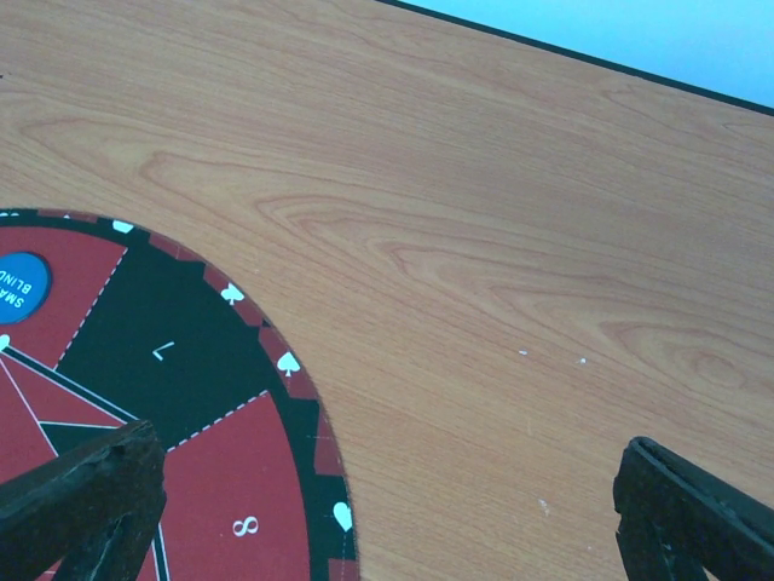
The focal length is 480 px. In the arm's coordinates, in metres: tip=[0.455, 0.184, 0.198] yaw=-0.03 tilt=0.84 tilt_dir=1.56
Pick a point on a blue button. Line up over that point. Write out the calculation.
Blue button: at (26, 275)
Spot straight below the gripper: (403, 457)
Gap right in the image ≈ -0.246 m
Gap up in the image ≈ 0.113 m
Image right, in the arm's axes = (cos(yaw), sin(yaw)) = (cos(-0.03), sin(-0.03)) = (1.000, -0.030)
Image up, in the arm's axes = (-sin(yaw), cos(yaw)) = (0.030, 1.000)
Move = gap right * image right + gap up * image up = -0.246 * (1.000, -0.030) + 0.113 * (0.030, 1.000) = (-0.243, 0.120) m
Goal = tip + move = (0.455, 0.184) + (-0.243, 0.120) = (0.212, 0.304) m
Distance to move = sqrt((-0.243)^2 + 0.120^2) = 0.271 m
Lined up before moving (within 0.02 m)? 0.271 >= 0.02, so no
